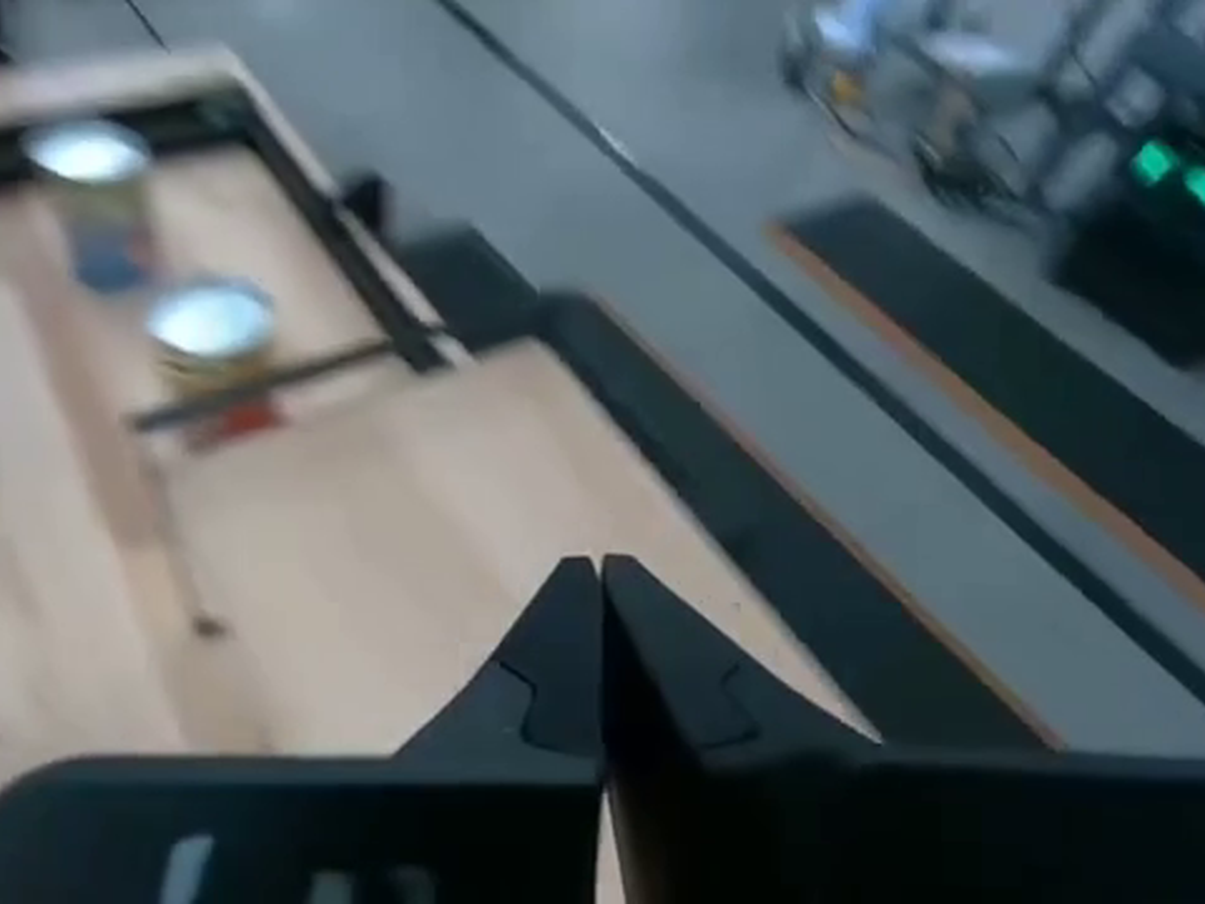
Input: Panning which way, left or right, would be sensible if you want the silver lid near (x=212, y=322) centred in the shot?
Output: left
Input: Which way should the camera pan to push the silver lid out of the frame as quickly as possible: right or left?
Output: right
